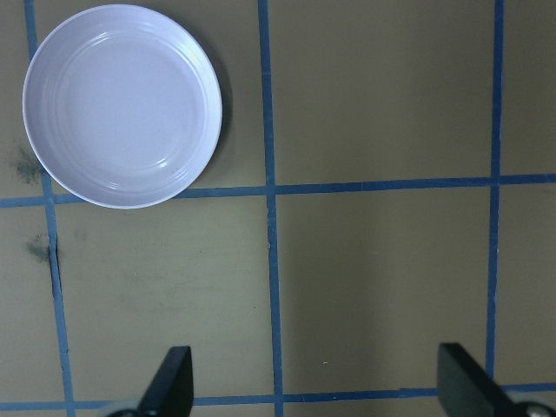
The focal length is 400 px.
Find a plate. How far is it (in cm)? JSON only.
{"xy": [122, 100], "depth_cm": 41.6}
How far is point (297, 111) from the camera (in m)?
0.419
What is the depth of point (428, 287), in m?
0.441
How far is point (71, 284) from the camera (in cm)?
44.2
